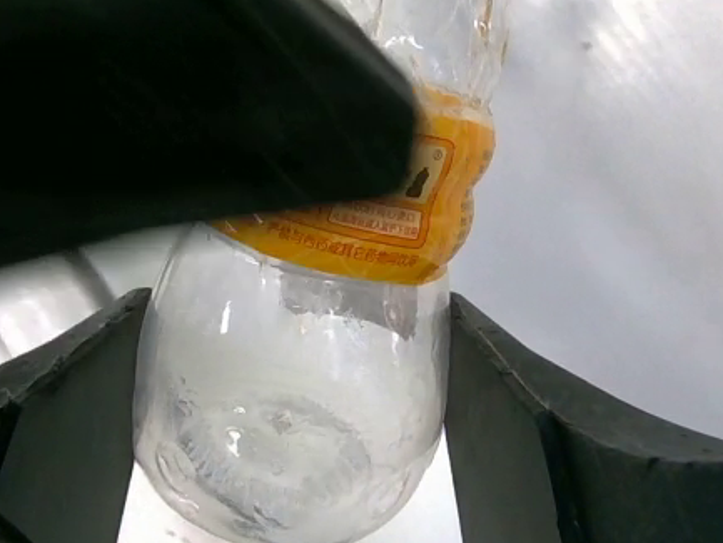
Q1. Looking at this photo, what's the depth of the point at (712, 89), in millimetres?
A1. 244 millimetres

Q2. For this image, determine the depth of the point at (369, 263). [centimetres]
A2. 10.6 centimetres

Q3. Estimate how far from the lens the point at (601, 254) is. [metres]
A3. 0.273 metres

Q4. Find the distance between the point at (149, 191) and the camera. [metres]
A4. 0.065 metres

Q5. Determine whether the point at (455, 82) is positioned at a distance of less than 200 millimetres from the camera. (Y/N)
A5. Y

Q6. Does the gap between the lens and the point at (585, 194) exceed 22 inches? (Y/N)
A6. N

